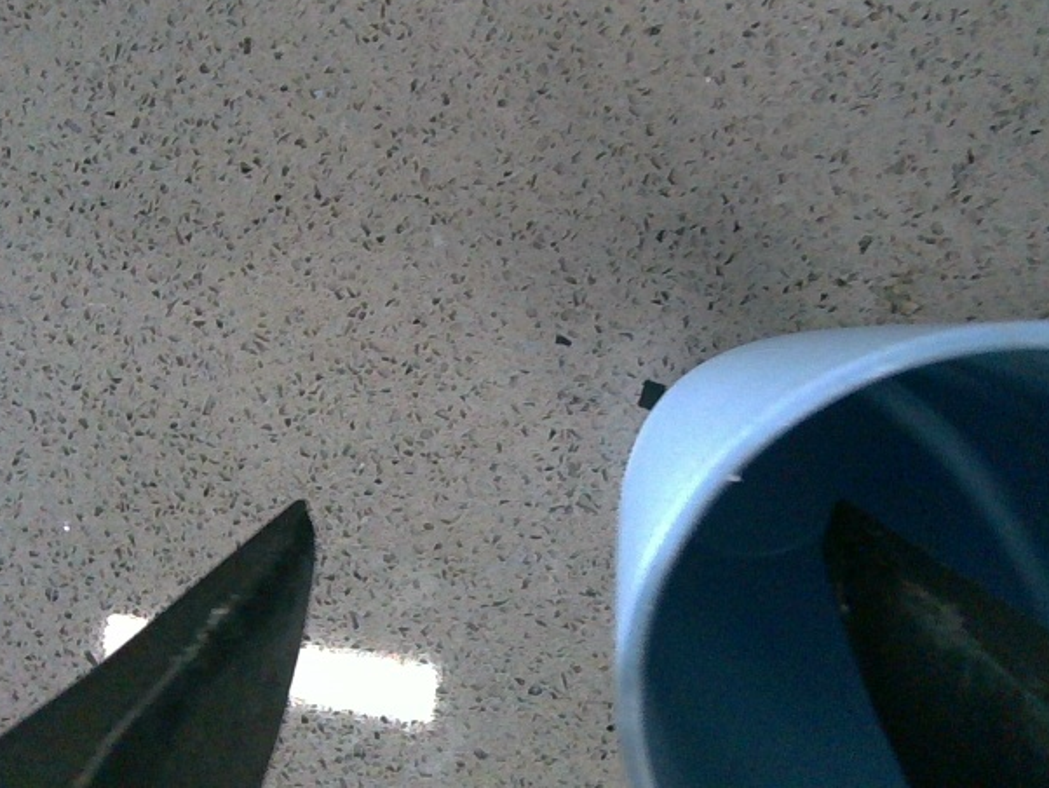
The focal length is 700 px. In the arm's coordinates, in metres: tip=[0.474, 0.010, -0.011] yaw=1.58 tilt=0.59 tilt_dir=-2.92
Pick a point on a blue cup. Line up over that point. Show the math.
Blue cup: pixel (671, 529)
Spot straight below the gripper: (568, 481)
Error right in the picture ≈ 0.012 m
Error up in the picture ≈ 0.005 m (measured in the arm's xy plane; from this camera angle, the point appears below the landing spot)
Picture right, in the arm's axes = (cos(yaw), sin(yaw)) = (cos(1.58), sin(1.58)) = (-0.009, 1.000)
Picture up, in the arm's axes = (-sin(yaw), cos(yaw)) = (-1.000, -0.009)
Move = error right * picture right + error up * picture up = 0.012 * (-0.009, 1.000) + 0.005 * (-1.000, -0.009) = (-0.005, 0.012) m
New position = tip + move = (0.474, 0.010) + (-0.005, 0.012) = (0.469, 0.022) m
Length of the move = sqrt((-0.005)^2 + 0.012^2) = 0.013 m
Already lined up (within 0.02 m)? 0.013 < 0.02, so yes
